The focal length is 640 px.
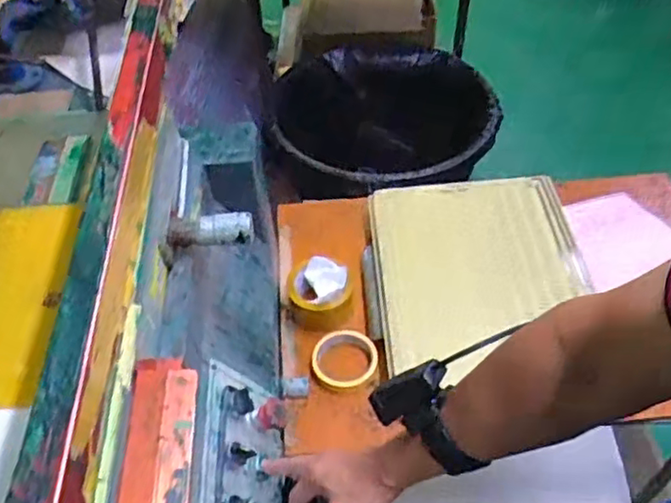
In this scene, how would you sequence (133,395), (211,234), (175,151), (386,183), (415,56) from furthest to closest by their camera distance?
(415,56), (386,183), (175,151), (211,234), (133,395)

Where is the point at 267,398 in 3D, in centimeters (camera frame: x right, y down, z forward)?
(-8.1, 17.7, 77.0)

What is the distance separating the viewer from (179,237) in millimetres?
708

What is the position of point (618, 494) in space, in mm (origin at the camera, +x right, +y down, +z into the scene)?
(544, 465, 1196)

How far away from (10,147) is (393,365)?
586 millimetres

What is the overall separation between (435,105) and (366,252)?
69.8 cm

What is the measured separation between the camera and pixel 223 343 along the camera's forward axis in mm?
759

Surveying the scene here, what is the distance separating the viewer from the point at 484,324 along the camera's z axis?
3.310ft

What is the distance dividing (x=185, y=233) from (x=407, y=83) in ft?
3.19

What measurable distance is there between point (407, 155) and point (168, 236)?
1.24 meters

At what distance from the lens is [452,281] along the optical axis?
1.03 m

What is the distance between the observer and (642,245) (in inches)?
40.43

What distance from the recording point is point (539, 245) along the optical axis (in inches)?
41.11

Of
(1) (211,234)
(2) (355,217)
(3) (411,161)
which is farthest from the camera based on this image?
(3) (411,161)

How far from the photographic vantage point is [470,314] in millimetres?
1014

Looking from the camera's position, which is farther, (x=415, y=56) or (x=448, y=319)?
(x=415, y=56)

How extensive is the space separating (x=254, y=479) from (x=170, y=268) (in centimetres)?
24.8

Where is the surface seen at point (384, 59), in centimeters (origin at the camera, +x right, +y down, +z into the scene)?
(11.9, -45.7, 154.2)

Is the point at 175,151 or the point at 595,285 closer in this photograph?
the point at 175,151

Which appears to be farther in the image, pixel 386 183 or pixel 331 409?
pixel 386 183

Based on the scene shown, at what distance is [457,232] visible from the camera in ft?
3.50

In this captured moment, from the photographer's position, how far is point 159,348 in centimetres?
62.5

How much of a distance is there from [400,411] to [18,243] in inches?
17.07
